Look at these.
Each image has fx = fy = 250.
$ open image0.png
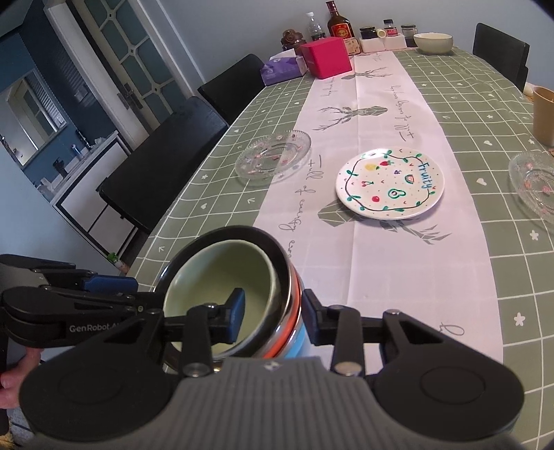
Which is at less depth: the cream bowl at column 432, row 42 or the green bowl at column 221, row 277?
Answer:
green bowl
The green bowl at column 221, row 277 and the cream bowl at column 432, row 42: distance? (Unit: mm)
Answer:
923
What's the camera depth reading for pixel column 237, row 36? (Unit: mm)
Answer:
958
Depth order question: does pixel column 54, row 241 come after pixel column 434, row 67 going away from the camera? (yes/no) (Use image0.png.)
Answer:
yes
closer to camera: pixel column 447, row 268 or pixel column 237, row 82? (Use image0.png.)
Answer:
pixel column 447, row 268
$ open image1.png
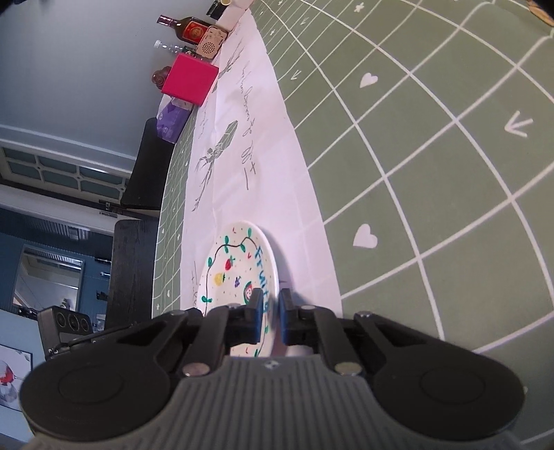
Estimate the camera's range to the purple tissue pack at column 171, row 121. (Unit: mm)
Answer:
713
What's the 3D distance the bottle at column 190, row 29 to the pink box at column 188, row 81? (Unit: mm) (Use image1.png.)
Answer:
323
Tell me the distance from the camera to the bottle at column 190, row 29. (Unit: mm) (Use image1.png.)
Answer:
639
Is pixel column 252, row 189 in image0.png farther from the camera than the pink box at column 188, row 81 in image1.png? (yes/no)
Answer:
no
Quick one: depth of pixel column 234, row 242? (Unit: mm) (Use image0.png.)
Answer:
204
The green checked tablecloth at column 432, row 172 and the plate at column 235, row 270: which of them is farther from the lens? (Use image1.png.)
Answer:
plate
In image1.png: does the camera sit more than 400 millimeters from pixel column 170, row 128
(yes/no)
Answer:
yes
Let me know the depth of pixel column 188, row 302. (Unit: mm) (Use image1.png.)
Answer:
335
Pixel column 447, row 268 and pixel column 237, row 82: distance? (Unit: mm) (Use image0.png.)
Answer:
873
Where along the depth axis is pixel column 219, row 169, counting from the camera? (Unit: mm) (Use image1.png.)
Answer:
337
